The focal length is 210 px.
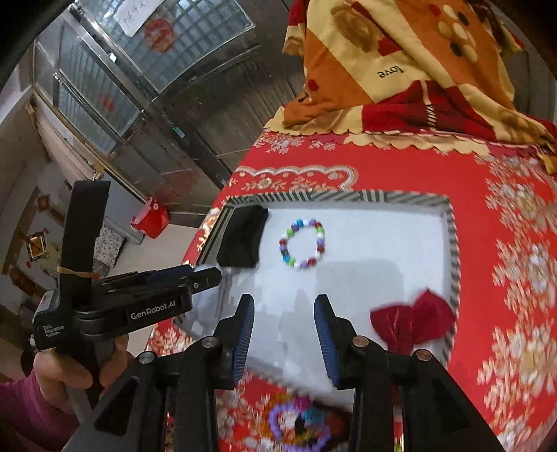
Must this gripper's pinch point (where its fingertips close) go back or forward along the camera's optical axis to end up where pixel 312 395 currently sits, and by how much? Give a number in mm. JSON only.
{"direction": "forward", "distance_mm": 30}

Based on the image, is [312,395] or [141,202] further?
[141,202]

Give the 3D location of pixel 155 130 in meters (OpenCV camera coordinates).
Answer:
(-0.675, -0.629, 0.889)

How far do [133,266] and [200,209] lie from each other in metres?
1.312

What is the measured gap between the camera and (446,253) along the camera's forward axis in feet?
0.607

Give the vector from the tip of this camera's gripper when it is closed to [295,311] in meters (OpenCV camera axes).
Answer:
(0.015, 0.039, 0.112)

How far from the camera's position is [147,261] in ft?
6.789

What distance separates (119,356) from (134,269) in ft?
8.582

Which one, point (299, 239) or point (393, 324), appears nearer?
point (393, 324)

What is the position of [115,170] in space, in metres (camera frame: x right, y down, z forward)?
(-1.913, -0.881, 1.820)

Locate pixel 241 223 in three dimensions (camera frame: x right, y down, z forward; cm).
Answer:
(-5.9, -3.5, 31.1)

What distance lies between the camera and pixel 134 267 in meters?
2.168

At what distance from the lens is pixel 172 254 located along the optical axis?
187.5 cm

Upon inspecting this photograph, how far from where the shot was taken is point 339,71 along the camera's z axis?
0.332 meters

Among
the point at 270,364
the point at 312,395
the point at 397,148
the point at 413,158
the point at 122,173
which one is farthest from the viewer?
the point at 122,173

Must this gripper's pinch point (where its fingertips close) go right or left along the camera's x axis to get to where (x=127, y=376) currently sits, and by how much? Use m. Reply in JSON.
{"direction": "left", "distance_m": 0.058}

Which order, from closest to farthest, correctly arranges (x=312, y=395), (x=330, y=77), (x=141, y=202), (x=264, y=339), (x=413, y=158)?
(x=312, y=395)
(x=264, y=339)
(x=413, y=158)
(x=330, y=77)
(x=141, y=202)

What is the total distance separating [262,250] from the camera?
308 millimetres

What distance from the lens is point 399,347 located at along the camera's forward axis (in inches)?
6.16

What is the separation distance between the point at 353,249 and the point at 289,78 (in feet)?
2.110

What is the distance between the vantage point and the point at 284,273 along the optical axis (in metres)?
0.273

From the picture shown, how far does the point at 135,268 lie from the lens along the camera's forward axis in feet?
7.058

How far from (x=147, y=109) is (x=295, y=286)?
3.776ft

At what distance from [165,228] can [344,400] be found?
2.495 m

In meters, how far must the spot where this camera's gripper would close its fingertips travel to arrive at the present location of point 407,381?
0.086

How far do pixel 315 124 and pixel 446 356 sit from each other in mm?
456

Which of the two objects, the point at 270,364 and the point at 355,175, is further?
the point at 355,175
